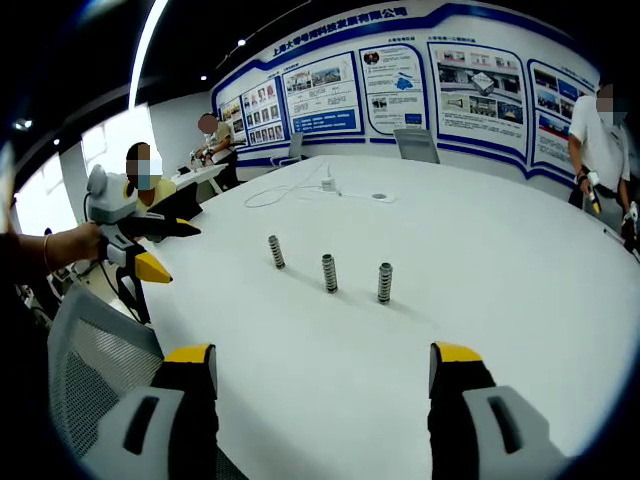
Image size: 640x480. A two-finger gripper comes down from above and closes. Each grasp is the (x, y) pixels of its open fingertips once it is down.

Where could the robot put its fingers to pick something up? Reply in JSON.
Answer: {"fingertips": [[316, 274], [344, 275]]}

